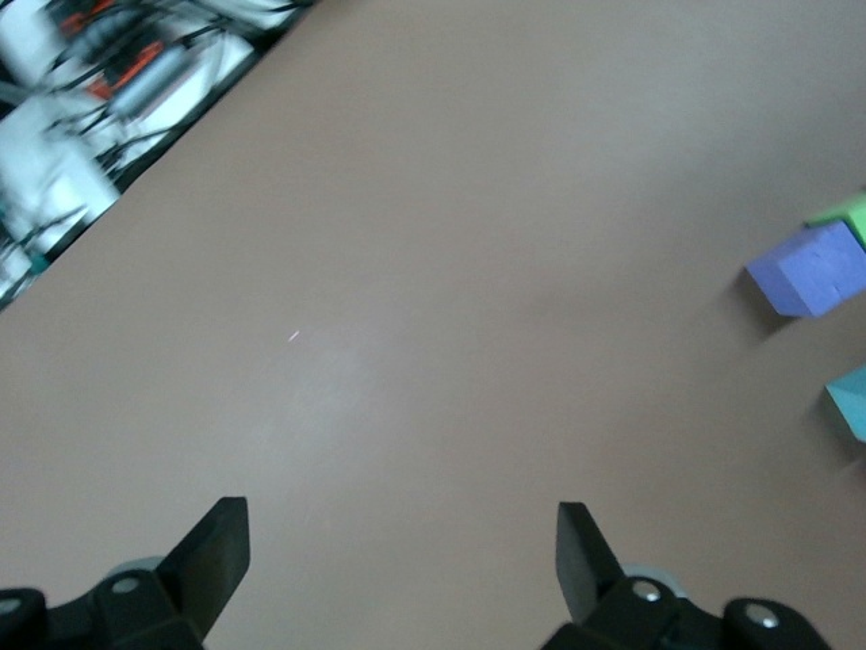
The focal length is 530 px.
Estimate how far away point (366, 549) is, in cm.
56.9
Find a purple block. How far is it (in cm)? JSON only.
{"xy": [813, 271], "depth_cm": 44.4}
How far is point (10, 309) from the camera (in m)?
0.595
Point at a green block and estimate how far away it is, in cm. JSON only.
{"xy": [846, 215], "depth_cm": 44.3}
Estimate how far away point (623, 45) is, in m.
0.504
